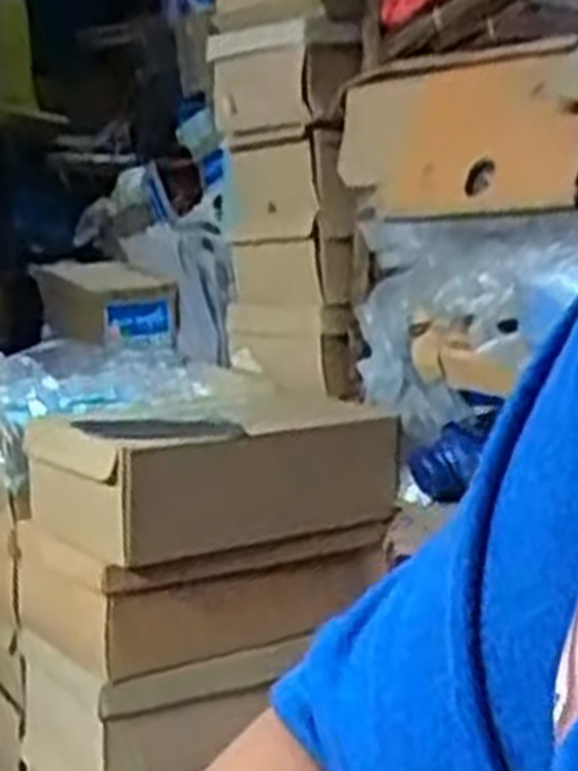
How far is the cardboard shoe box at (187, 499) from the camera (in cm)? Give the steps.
Edge pixels: (27, 492), (396, 488)
Actual size ≈ 34.1 cm
Apparent size = √((396 - 27)² + (492 - 488)²) = 369 px
Focal length ≈ 1250 px
Depth = focal length · actual size / apparent size = 1250 · 34.1 / 369 = 115.5 cm
